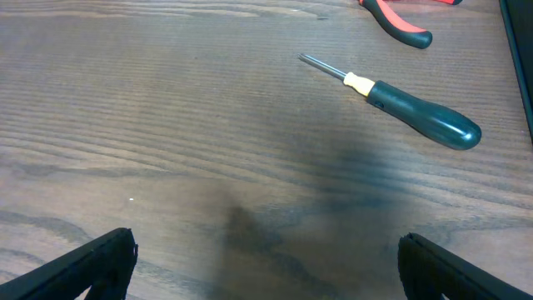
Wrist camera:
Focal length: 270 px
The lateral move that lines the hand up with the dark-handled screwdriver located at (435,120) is 11.3 centimetres to the right.
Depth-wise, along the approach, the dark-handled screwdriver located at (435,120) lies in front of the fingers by 10.0 centimetres.
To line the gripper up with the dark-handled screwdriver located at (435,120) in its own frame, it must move 1.1 centimetres up.
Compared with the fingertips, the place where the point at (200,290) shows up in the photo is lower.
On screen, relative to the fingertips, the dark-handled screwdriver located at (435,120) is higher.
